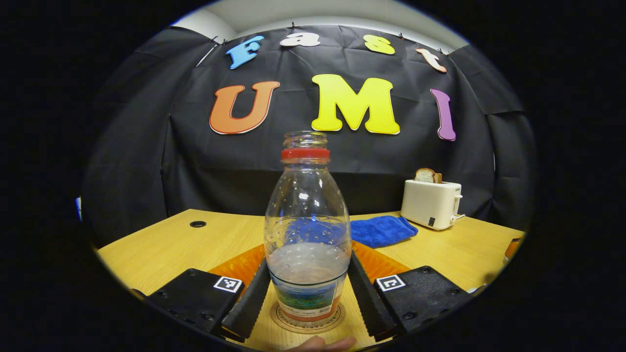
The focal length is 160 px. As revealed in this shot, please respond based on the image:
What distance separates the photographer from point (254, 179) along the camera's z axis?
48.9cm

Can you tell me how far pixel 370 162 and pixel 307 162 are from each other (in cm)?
44.9

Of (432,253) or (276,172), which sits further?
(276,172)

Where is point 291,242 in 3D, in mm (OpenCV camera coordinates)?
(-12, 43, 83)

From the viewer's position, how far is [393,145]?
493 mm

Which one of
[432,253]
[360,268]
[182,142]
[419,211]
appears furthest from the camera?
[182,142]

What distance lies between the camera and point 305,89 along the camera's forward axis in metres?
0.49

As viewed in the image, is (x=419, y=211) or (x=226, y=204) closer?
(x=419, y=211)

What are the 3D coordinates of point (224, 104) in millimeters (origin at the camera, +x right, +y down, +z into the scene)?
(-354, -337, 487)

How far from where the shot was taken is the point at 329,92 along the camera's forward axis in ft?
1.60

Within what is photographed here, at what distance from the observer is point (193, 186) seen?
49.1 centimetres

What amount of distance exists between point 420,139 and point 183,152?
965mm

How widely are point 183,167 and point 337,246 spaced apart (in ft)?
2.24

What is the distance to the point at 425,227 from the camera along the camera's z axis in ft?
1.20

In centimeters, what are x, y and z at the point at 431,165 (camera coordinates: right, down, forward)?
(49.0, -5.8, 49.8)

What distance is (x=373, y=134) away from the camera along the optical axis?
491 millimetres

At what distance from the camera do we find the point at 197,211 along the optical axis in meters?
0.45

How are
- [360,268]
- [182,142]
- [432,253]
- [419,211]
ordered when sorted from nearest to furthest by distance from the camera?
[360,268]
[432,253]
[419,211]
[182,142]

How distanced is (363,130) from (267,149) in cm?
33.1

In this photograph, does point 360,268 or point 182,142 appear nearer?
point 360,268

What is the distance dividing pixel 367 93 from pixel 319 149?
0.56 metres

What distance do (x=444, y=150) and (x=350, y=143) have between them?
44.8cm

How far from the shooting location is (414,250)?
9.93 inches
